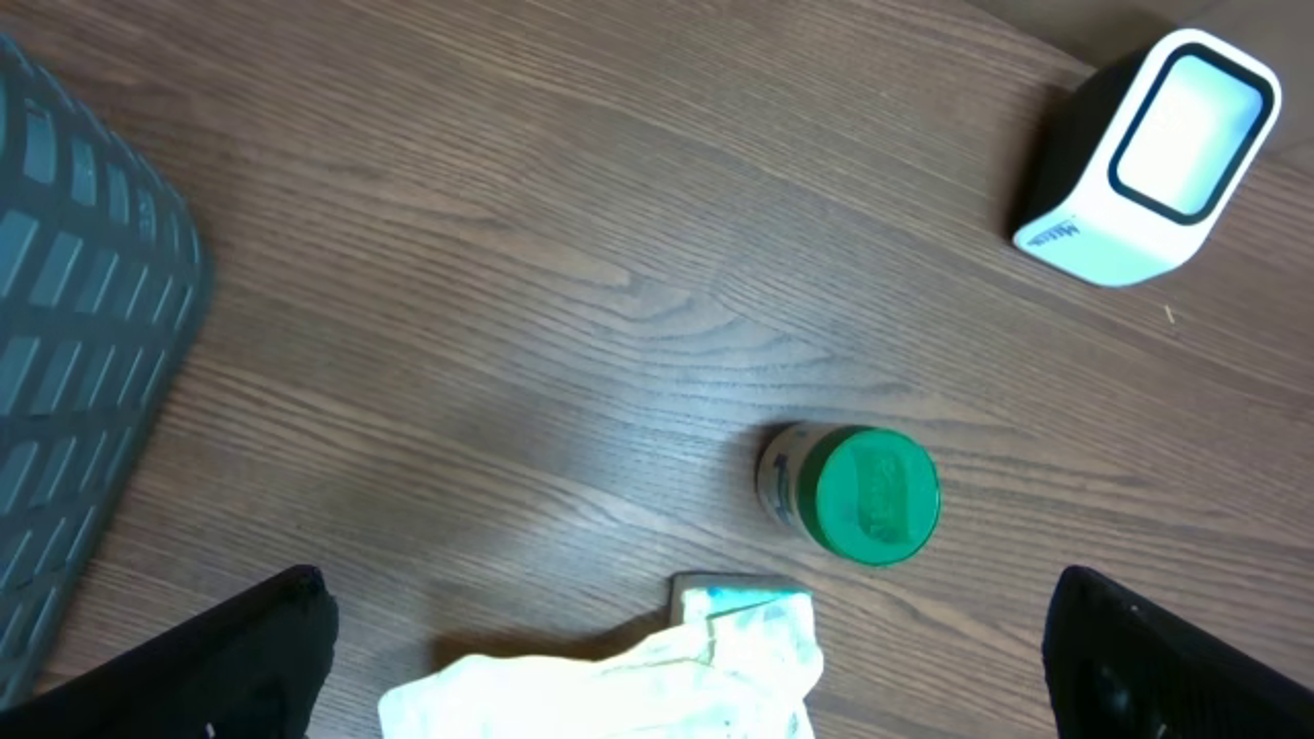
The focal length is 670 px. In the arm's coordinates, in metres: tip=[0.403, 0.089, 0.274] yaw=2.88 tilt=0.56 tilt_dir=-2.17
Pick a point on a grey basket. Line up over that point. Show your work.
Grey basket: at (103, 255)
Where the gripper would land: (552, 466)
Error right in the image ≈ -0.158 m
Error up in the image ≈ 0.080 m
Image right, in the arm's axes = (cos(yaw), sin(yaw)) = (cos(2.88), sin(2.88)) = (-0.966, 0.259)
Image up, in the arm's axes = (-sin(yaw), cos(yaw)) = (-0.259, -0.966)
Move = error right · image right + error up · image up = -0.158 · (-0.966, 0.259) + 0.080 · (-0.259, -0.966) = (0.132, -0.118) m
New position = tip + move = (0.403, 0.089) + (0.132, -0.118) = (0.535, -0.029) m
Length of the move = √(0.132² + (-0.118)²) = 0.177 m
Lined up already (within 0.02 m)? 0.177 ≥ 0.02, so no
